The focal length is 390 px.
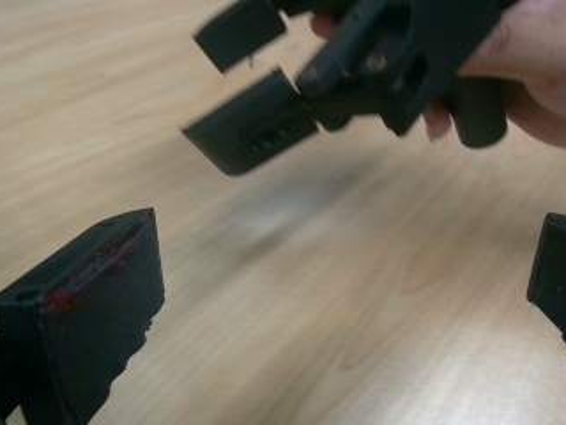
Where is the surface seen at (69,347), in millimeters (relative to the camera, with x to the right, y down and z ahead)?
(-32, 21, 60)

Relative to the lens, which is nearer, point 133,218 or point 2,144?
point 133,218

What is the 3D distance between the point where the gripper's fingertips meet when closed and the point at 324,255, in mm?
121

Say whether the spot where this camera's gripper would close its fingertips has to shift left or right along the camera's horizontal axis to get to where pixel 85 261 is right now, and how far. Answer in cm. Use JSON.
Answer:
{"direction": "left", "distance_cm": 5.0}

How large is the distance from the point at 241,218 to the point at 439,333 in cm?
13.4

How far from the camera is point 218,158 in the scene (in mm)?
131

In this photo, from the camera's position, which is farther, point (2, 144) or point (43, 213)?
point (2, 144)

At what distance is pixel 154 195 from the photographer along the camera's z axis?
0.809ft

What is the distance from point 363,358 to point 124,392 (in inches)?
4.49

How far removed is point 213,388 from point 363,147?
0.199 metres

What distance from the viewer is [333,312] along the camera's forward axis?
0.210m

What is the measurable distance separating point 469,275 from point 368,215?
74 millimetres

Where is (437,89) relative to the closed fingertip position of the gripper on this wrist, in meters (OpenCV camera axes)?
(0.031, -0.046, 0.005)

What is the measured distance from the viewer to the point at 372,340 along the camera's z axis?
0.201 meters

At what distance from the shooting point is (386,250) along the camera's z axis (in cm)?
23.8

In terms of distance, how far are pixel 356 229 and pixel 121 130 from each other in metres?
0.179

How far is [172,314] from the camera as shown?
0.659 ft

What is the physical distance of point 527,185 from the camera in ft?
0.945

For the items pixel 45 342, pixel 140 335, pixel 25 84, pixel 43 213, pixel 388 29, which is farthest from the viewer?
pixel 25 84

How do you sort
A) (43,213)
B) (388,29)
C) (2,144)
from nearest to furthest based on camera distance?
(388,29) → (43,213) → (2,144)

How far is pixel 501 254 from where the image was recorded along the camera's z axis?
24.5 centimetres

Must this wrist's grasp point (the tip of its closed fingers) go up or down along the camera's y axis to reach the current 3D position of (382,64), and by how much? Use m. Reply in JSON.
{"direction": "up", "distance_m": 0.049}

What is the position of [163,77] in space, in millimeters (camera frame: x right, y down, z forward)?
(-98, -112, 323)

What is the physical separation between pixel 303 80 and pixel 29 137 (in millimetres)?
233

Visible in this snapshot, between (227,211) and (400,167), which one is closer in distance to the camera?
(227,211)

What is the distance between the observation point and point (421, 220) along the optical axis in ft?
0.840

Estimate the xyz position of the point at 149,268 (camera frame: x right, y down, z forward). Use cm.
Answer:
(-2.8, 1.2, 8.2)
